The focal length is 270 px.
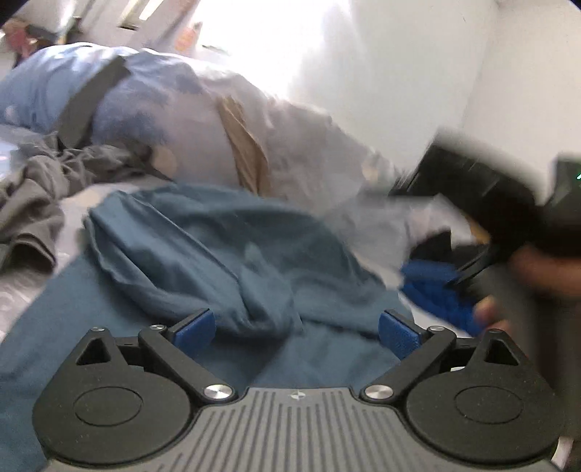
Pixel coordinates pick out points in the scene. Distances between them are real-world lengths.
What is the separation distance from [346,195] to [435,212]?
37.2 cm

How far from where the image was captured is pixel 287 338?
9.05 inches

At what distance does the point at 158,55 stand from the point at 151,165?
31.3cm

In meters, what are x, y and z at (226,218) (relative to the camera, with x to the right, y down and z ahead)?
(-0.094, -0.038, 0.333)

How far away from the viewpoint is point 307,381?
0.628 ft

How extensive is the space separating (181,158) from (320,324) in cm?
41.8

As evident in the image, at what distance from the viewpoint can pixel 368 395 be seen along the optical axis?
5.7cm

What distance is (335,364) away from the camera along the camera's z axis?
23.3 cm

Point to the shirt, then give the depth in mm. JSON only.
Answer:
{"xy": [232, 247], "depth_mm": 324}

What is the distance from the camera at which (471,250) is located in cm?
73.7

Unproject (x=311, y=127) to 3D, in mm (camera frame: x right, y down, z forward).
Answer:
(25, -299, 623)

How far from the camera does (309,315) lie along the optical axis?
284 millimetres

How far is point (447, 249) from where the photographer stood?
759 mm

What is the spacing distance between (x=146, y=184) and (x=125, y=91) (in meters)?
0.233

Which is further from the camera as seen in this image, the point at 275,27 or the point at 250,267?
the point at 275,27

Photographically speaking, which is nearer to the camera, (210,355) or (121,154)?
(210,355)

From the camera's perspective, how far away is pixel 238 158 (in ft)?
1.697

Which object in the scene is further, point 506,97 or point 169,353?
point 506,97
